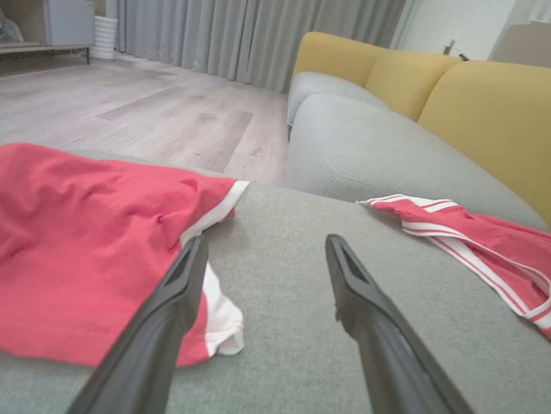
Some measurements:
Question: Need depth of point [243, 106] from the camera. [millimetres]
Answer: 2375 mm

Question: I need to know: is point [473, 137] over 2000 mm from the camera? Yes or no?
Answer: no

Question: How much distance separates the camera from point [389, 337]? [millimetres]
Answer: 66 mm

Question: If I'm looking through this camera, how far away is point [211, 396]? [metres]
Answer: 0.143 m

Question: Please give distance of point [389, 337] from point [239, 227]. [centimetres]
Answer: 21.6 cm

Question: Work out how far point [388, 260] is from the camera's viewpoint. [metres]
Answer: 0.281 m

